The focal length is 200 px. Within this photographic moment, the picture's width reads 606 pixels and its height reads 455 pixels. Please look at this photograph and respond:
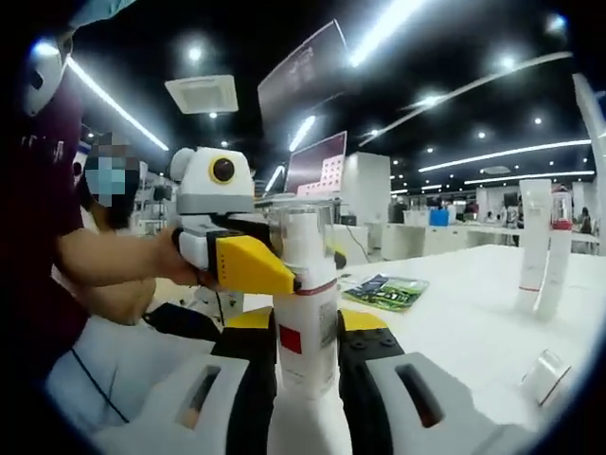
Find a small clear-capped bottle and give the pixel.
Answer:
(545, 374)

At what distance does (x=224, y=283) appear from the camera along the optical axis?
96 mm

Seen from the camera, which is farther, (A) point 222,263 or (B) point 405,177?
(B) point 405,177

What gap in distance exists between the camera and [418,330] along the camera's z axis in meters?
0.184

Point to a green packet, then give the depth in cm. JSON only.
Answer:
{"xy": [383, 289], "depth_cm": 31.6}

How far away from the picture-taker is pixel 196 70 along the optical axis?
160.1 centimetres

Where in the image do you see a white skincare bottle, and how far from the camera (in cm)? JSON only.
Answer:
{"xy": [308, 355], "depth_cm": 8.7}

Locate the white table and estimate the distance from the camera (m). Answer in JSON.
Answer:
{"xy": [465, 314], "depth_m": 0.190}

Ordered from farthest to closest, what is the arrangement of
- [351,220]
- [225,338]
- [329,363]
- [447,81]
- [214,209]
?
[351,220] > [447,81] > [214,209] > [329,363] > [225,338]

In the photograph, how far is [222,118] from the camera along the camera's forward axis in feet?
10.338

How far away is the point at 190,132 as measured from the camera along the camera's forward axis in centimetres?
350.2

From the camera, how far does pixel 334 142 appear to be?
0.682m

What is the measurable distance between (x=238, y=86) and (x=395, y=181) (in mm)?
4468

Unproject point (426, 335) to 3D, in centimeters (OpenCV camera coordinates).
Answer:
(13.6, 12.8, 17.1)

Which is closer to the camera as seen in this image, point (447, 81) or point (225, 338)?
point (225, 338)

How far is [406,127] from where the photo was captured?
3355mm

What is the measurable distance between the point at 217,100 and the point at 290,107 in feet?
7.509

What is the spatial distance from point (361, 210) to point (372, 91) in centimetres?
264.9

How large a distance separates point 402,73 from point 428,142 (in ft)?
7.922

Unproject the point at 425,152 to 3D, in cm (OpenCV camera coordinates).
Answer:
(300.0, -177.8, 420.7)

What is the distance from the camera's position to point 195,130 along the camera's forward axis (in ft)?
11.306
